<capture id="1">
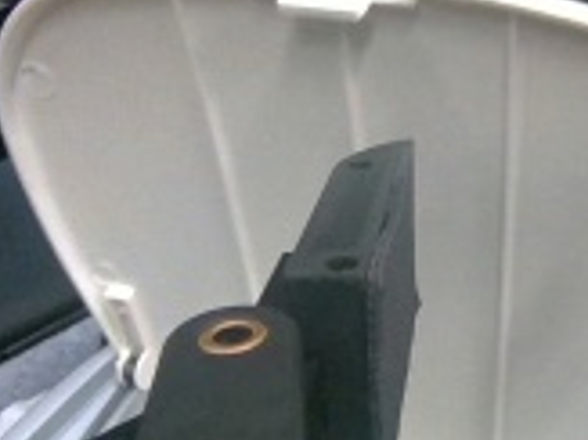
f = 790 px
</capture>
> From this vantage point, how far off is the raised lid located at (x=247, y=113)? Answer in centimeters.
Roughly 17.0 centimeters
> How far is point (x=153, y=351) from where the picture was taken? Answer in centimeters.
Roughly 23.9 centimeters
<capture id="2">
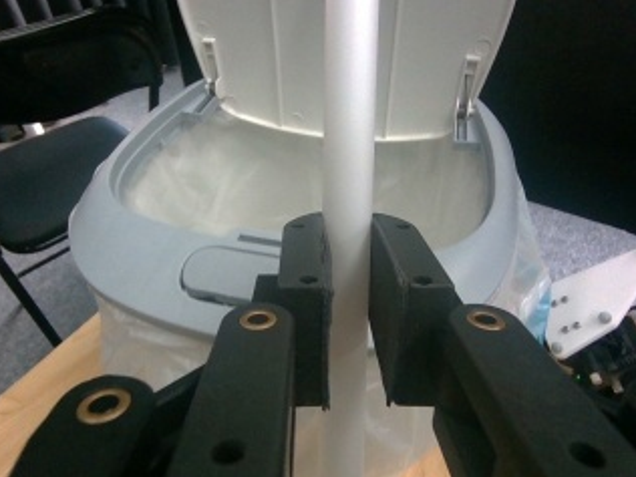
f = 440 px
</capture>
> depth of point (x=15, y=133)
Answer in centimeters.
Roughly 173.0 centimeters
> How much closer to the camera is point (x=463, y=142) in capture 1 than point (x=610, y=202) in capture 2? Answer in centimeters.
98.5 centimeters
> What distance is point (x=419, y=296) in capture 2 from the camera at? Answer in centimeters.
Roughly 7.9 centimeters
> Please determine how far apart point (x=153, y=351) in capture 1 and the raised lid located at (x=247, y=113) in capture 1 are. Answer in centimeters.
Roughly 9.6 centimeters
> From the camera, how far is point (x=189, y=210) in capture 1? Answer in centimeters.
Roughly 19.7 centimeters
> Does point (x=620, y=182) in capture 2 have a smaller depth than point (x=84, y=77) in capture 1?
No
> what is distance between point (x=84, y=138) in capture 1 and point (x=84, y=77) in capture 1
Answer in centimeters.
Roughly 1.8 centimeters
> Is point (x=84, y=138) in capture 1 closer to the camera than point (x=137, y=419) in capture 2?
No
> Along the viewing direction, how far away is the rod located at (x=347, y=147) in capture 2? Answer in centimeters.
Roughly 10.4 centimeters
